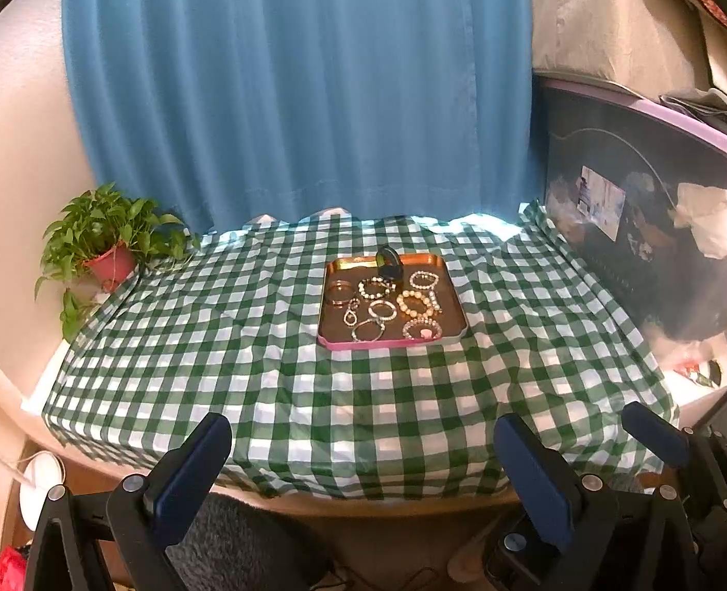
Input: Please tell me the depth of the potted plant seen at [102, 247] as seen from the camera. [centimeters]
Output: 60.9
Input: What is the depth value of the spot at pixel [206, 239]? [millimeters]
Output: 858
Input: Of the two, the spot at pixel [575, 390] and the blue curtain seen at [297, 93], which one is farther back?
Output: blue curtain seen at [297, 93]
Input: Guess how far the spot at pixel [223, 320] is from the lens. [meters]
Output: 0.579
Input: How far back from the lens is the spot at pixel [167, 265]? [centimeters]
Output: 77.7
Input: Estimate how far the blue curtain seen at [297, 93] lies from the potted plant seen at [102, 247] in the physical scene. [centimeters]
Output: 63.0
